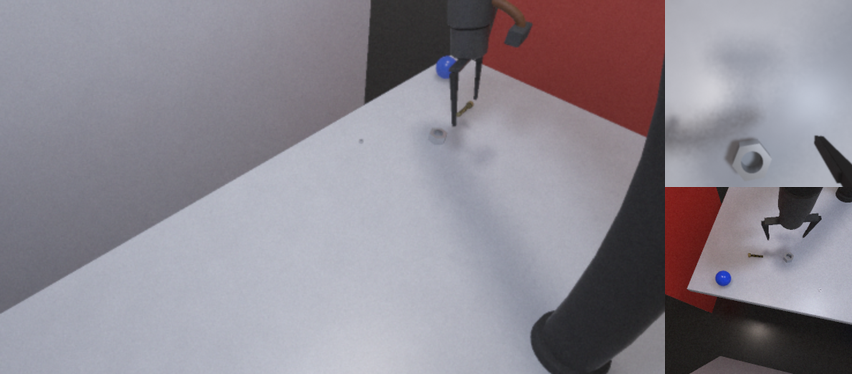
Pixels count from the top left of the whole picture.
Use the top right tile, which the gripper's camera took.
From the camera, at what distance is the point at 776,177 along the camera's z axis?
0.760 feet

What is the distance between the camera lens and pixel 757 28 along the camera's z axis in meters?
0.219

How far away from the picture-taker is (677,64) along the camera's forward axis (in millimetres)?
212

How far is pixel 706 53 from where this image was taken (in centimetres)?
21.5

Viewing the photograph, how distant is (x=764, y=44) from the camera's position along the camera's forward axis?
0.221 metres

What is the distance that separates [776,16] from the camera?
221 mm

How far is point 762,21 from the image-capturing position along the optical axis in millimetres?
220

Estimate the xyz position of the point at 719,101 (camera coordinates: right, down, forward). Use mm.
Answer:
(-39, 7, 220)

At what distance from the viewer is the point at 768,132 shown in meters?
0.228

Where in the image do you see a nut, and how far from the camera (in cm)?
[755,169], 21.8 cm
